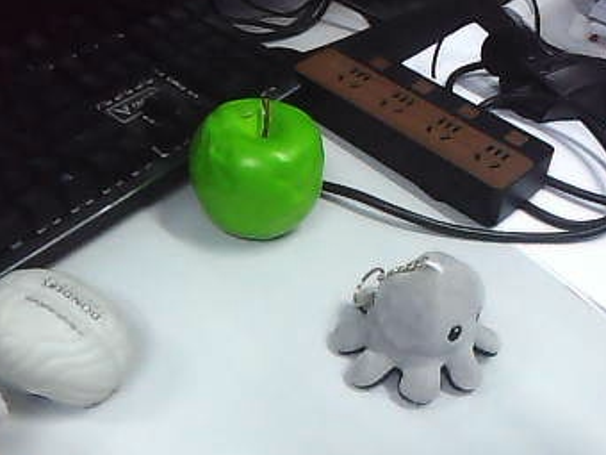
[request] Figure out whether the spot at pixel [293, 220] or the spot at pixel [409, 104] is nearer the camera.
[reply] the spot at pixel [293, 220]
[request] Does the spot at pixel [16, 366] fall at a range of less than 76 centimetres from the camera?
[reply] yes
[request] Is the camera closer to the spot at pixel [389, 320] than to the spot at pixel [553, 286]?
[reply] yes
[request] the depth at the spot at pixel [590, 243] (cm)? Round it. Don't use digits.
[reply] fifty-five centimetres
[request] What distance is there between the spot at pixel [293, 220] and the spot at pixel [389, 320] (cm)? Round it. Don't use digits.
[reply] ten centimetres
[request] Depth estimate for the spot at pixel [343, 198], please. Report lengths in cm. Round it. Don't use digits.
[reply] fifty-five centimetres
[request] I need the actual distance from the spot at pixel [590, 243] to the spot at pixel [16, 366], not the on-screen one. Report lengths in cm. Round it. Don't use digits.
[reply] thirty-eight centimetres
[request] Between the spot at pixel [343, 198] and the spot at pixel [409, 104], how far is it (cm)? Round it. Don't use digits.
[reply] nine centimetres
